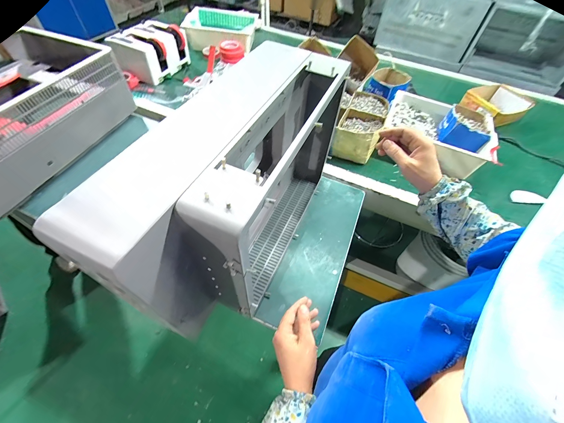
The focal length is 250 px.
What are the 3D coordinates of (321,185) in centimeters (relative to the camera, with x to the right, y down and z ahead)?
(12.9, -8.4, 81.9)

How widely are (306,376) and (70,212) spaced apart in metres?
0.345

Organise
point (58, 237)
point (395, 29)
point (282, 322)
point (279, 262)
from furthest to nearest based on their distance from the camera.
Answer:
point (395, 29), point (279, 262), point (282, 322), point (58, 237)

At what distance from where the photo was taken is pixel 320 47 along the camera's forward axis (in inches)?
33.23

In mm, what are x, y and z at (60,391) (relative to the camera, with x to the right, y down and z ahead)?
(-897, 731, 1031)

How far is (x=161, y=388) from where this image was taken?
3.464 feet

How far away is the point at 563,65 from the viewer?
4.422ft

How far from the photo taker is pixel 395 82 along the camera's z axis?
1134 mm

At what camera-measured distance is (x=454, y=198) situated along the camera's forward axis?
1.278 ft

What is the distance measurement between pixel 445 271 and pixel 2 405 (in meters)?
1.857

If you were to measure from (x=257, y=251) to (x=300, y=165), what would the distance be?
306mm

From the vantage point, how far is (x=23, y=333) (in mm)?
1106

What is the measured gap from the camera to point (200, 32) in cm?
120.4

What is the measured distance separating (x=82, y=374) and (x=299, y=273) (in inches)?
43.53

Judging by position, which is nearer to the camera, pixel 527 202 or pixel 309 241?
pixel 309 241

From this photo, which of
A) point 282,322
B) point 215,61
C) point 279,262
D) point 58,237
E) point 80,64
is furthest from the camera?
point 215,61

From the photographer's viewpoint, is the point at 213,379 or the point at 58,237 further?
the point at 213,379

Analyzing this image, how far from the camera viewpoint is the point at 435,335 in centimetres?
20.7

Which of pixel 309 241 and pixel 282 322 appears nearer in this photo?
pixel 282 322

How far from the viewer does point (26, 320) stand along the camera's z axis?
1.125 metres

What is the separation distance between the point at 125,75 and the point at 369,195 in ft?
3.498

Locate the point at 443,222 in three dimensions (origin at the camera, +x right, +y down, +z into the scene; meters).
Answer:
(0.268, 0.018, 0.420)

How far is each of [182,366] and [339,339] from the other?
0.703m
